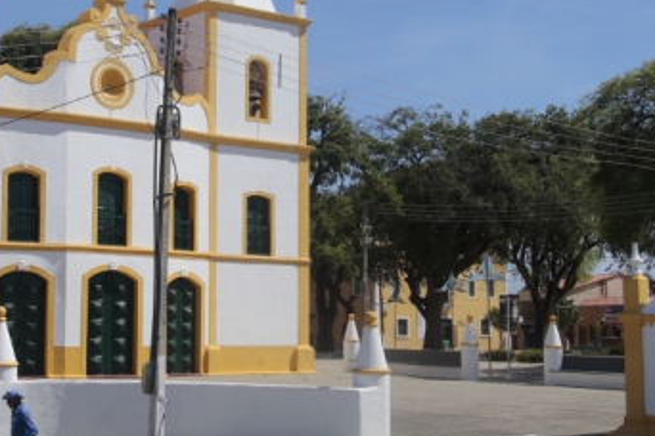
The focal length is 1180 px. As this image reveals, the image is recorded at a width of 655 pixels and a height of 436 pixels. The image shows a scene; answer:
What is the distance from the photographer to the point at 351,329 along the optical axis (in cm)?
3677

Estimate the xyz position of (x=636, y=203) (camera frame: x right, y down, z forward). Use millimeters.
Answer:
(8712, -440, 34232)

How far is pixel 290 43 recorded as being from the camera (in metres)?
31.5

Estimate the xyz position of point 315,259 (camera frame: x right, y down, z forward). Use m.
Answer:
(-0.54, 1.68, 49.02)

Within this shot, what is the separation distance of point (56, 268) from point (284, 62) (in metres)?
8.88

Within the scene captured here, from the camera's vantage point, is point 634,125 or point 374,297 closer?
point 634,125

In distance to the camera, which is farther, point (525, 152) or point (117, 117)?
point (525, 152)

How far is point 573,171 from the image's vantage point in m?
46.6

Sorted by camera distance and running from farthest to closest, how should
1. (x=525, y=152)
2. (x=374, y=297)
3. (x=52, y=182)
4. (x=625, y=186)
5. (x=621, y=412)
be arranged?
1. (x=374, y=297)
2. (x=525, y=152)
3. (x=625, y=186)
4. (x=52, y=182)
5. (x=621, y=412)

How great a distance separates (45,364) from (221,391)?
37.4 ft

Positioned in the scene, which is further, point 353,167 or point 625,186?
point 353,167

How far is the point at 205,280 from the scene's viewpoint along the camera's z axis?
2902 cm

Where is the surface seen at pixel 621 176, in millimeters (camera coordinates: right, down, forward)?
(8344, -1204, 34398)

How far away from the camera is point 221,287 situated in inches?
1161

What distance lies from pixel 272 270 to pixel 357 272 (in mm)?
18762

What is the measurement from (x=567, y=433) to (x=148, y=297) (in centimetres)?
1248

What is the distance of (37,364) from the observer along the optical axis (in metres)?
26.0

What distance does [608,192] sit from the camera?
3501cm

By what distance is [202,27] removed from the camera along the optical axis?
30.2 m

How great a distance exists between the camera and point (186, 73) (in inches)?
1217

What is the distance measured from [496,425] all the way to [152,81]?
13.6 meters

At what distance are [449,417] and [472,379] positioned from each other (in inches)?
514

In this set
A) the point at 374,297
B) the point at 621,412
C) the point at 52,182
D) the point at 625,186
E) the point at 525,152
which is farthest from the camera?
the point at 374,297
